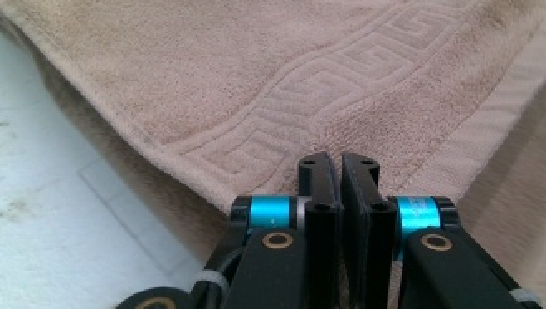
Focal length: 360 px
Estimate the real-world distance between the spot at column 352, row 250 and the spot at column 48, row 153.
~163 millimeters

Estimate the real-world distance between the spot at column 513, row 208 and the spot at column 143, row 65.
~203 millimeters

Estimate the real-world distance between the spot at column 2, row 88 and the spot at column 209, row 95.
~119 millimeters

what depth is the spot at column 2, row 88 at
~210 millimeters

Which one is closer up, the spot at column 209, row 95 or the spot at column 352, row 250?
The spot at column 352, row 250

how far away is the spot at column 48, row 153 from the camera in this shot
~184 millimeters

